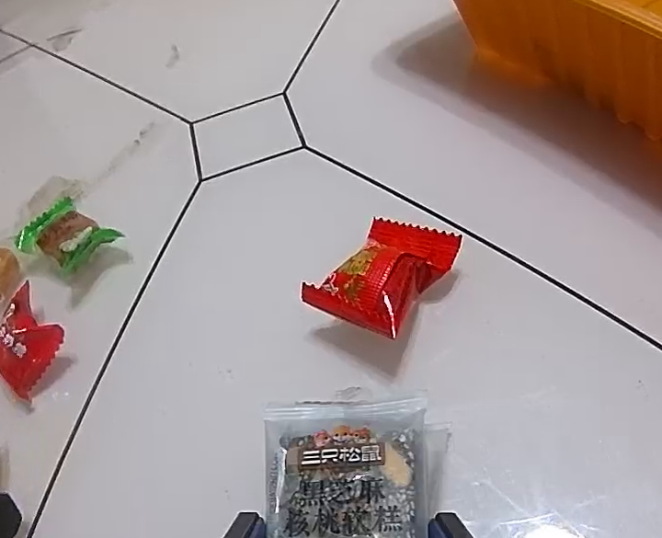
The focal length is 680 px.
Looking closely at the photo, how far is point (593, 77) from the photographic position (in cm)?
25.1

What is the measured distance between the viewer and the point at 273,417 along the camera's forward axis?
157 millimetres

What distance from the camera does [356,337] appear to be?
216mm

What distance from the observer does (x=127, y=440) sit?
206 mm

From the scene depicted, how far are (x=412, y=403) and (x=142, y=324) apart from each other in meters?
0.120

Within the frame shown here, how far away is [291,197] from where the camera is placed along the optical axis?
26.5cm

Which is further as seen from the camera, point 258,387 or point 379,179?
point 379,179

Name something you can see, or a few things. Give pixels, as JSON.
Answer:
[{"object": "clear sesame cake packet", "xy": [346, 531]}]

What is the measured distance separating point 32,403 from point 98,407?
0.029 meters

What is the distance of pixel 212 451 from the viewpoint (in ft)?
0.650

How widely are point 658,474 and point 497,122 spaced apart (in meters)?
0.158

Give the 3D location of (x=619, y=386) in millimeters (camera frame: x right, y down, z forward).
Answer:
(84, 33, 187)

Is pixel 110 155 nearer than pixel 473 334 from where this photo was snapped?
No

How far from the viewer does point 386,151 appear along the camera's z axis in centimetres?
27.3

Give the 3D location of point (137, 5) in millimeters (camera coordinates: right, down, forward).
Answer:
(-129, -180, 428)

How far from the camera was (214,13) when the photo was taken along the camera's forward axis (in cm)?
39.1

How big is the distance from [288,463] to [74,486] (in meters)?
0.092
